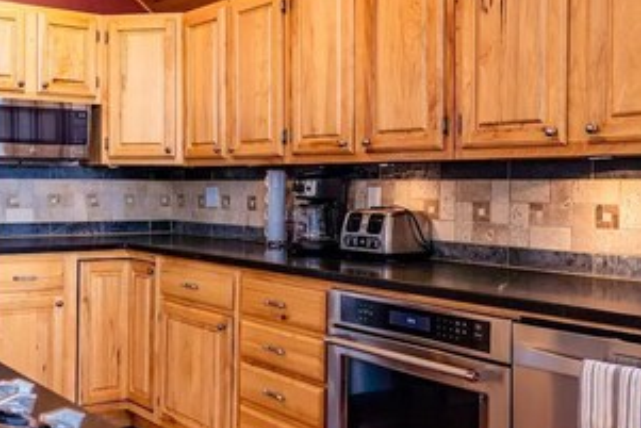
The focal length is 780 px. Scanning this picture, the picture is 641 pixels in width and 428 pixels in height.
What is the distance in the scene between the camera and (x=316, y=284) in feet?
9.30

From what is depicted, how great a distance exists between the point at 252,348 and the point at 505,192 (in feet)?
3.76

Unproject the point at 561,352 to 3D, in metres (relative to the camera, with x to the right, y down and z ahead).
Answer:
(0.61, 0.35, 2.11)

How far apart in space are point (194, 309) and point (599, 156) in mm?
1829

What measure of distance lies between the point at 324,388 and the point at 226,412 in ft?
2.19

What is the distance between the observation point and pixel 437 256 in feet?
10.5

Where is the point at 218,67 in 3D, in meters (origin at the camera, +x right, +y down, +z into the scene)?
(-0.50, -0.72, 3.78)

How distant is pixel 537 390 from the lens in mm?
2168

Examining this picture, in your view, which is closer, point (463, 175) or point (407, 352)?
point (407, 352)

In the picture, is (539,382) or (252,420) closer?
(539,382)

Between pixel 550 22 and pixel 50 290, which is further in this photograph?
pixel 50 290

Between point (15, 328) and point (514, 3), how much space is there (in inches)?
100

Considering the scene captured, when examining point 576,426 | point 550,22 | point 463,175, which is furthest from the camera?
point 463,175

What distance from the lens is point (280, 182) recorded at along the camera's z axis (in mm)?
3706

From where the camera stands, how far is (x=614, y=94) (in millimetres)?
2345

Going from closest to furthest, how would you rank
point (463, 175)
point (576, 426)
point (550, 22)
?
point (576, 426), point (550, 22), point (463, 175)

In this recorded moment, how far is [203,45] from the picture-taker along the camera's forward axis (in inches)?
152

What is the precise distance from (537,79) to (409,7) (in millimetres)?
590

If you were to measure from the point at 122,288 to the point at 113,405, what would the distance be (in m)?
0.60

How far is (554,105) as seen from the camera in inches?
97.6

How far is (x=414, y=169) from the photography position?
10.9 feet

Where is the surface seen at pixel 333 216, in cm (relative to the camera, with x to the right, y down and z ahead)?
(5, 1, 357)

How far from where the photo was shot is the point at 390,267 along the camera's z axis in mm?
2913
